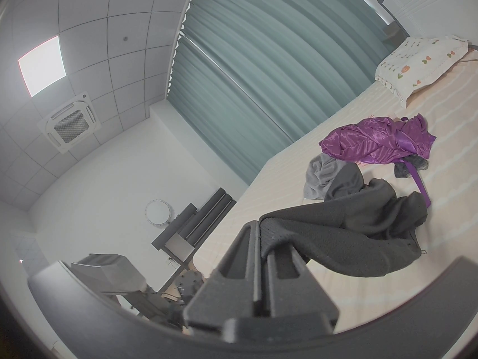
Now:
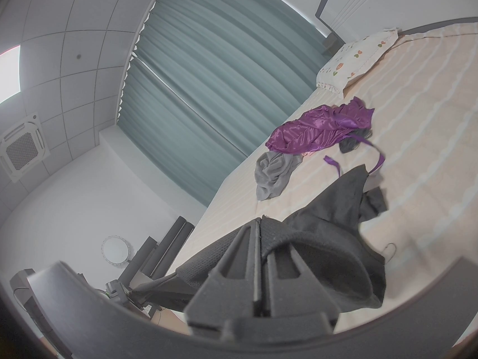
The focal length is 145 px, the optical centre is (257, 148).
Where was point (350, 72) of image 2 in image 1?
[416, 79]
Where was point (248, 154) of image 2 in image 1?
[294, 139]
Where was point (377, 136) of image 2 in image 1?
[431, 173]
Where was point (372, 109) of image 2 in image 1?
[434, 137]
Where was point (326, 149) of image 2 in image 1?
[381, 165]
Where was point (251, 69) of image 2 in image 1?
[305, 52]
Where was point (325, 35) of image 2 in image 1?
[387, 23]
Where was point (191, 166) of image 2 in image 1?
[236, 142]
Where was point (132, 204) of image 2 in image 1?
[178, 172]
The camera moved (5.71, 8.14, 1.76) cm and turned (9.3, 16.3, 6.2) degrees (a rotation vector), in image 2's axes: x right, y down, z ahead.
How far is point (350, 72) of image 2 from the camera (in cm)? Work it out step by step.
In image 1: (416, 79)
Lens distortion: too large to triangulate
Depth by eye: about 55.0 cm
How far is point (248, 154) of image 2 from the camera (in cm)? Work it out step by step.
In image 1: (294, 139)
Lens distortion: small
With the camera's turn undone = (294, 139) rotated by (-9.3, -16.3, -6.2) degrees = (252, 161)
Parallax in y = 161 - 154 = 7 px, too small to triangulate
Depth by eye: about 196.1 cm
